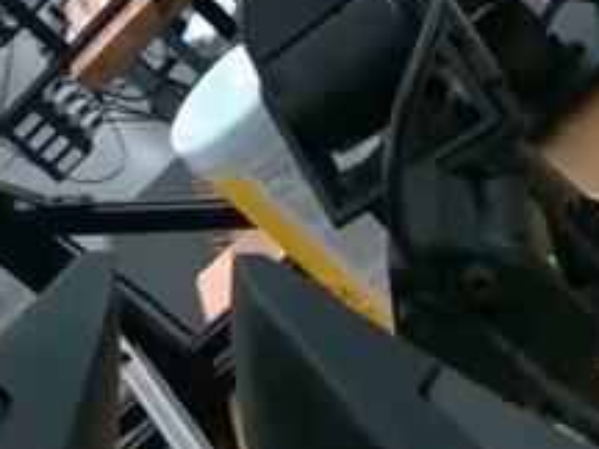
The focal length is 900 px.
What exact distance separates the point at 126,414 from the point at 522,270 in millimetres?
564

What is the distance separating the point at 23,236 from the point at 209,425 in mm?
210

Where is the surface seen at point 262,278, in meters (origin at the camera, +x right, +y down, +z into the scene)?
(-0.004, 0.006, 0.102)

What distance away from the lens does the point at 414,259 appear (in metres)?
0.32

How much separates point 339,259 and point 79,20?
5.576 ft

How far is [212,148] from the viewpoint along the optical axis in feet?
1.80

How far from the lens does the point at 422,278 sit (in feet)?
1.04

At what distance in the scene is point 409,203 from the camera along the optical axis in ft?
1.07

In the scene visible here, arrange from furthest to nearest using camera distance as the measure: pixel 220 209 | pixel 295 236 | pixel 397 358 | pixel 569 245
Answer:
pixel 220 209, pixel 295 236, pixel 569 245, pixel 397 358

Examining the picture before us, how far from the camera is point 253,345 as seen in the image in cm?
10.2

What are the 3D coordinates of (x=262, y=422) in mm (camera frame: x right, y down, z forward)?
(-4, 21, 100)

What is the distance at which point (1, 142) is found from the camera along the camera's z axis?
6.658ft

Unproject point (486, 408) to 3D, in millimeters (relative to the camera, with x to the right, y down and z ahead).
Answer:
(14, 14, 75)

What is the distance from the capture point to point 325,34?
1.144 ft

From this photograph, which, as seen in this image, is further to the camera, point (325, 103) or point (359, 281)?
point (359, 281)

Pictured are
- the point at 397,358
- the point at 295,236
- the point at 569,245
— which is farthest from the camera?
the point at 295,236

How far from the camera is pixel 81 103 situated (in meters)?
2.01

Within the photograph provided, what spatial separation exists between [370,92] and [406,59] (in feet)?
0.06

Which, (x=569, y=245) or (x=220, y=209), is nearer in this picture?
(x=569, y=245)

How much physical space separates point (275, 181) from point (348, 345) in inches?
18.74

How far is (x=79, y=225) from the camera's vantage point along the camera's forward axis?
66.1cm

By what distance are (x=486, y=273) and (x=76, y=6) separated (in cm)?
207.8
